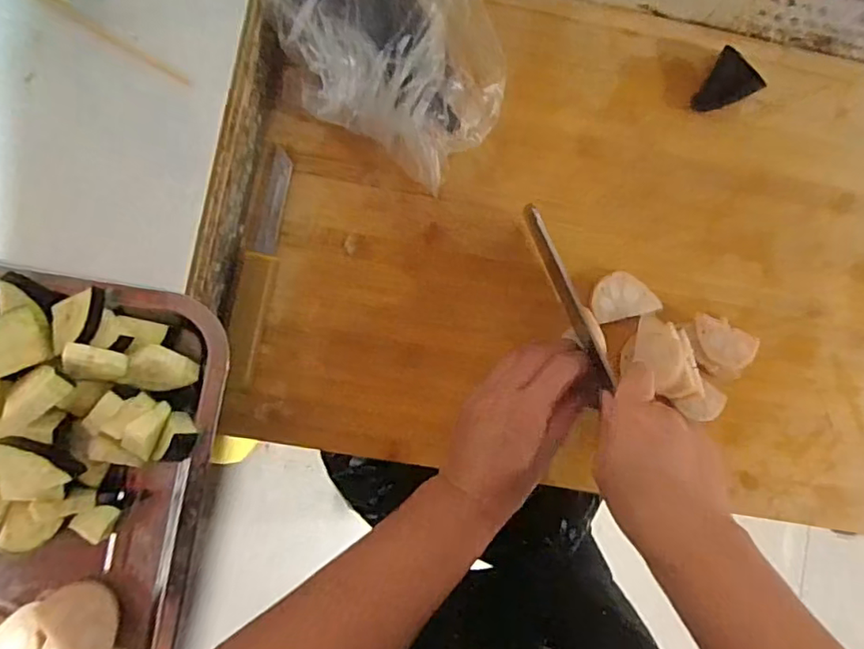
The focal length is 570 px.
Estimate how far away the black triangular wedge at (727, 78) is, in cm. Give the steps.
Edges: (692, 110), (747, 59)
Real size ≈ 5.9 cm
Size in the image = √((747 − 692)² + (110 − 59)²) = 75 px
Depth = focal length × real size / size in the image = 570 × 5.9 / 75 = 44.8 cm
